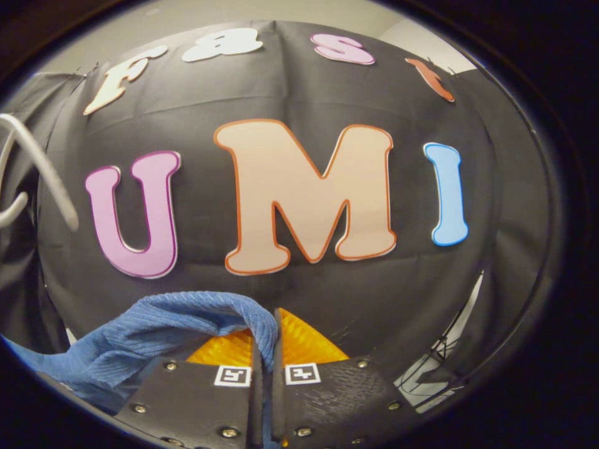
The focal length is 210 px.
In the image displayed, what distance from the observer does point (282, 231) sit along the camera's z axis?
13.45 inches

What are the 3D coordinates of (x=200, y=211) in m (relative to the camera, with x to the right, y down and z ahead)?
(-0.172, -0.028, 0.318)

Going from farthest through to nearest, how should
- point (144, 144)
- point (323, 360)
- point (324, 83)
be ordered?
point (324, 83)
point (144, 144)
point (323, 360)

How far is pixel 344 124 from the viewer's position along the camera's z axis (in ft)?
1.143

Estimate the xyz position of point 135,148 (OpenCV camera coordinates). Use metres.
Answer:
(-0.337, -0.193, 0.284)

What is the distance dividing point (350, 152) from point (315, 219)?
0.160 meters

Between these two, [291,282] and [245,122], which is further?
[291,282]

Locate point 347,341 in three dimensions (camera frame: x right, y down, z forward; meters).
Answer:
(0.131, 0.318, 0.400)

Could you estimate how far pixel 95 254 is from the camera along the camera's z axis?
287 millimetres

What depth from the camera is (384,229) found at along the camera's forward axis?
0.378 m

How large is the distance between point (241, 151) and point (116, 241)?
0.351 m

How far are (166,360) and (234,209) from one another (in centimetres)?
29.7

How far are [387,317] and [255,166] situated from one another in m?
0.479

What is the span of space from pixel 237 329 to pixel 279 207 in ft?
0.847

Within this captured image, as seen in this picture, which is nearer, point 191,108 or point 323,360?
point 323,360

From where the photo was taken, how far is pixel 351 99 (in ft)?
1.151

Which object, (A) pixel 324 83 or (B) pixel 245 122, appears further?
(A) pixel 324 83

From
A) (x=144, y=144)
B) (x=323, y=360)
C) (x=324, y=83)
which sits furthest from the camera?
(x=324, y=83)

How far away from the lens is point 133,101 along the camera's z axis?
0.275 meters

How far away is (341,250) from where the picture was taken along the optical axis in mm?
367

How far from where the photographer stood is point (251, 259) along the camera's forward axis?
1.115 ft

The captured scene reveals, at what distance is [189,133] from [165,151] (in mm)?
63

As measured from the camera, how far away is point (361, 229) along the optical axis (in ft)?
1.205
